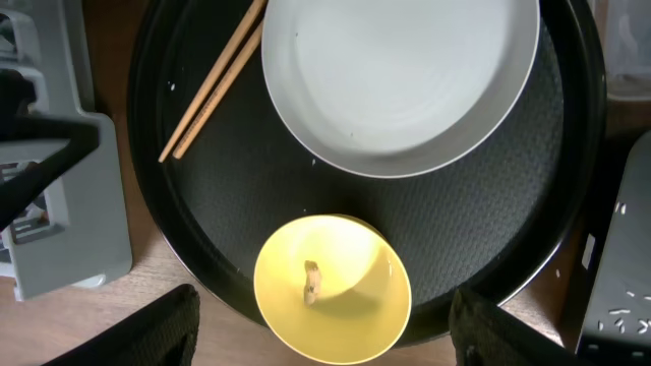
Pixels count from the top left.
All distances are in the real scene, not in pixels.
### Give me the direct distance from pixel (31, 251) to pixel (463, 190).
13.4 inches

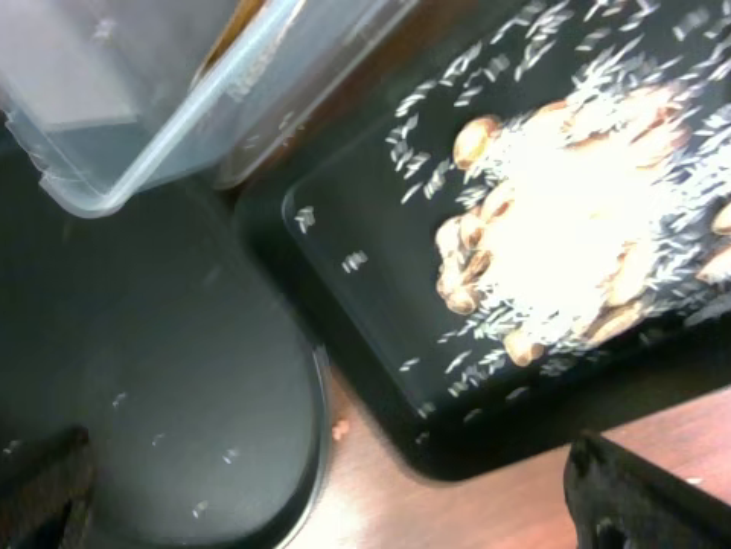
### Give me the direct distance from pixel (562, 200) to pixel (331, 153).
4.6 inches

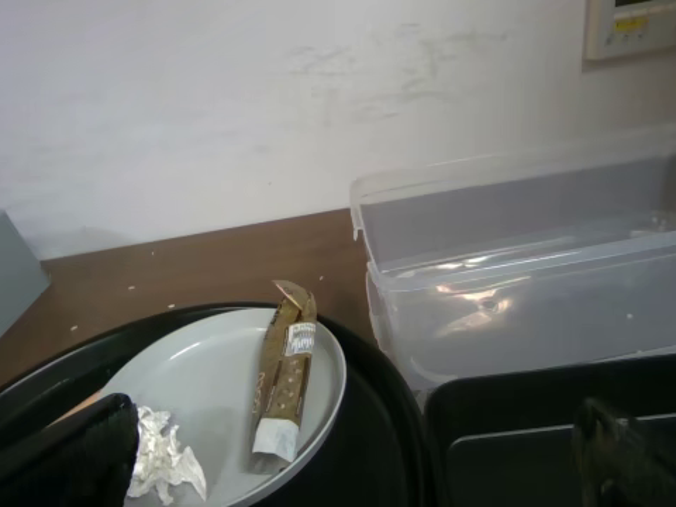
### Give me the direct distance from pixel (317, 151) to pixel (165, 92).
7.7 inches

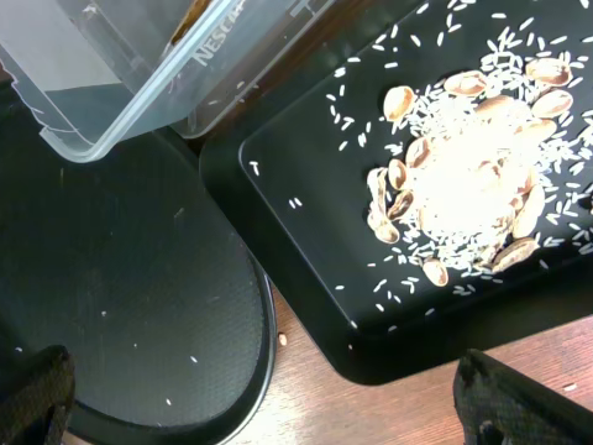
### Give me the direct distance from pixel (80, 20) to pixel (379, 92).
7.9 inches

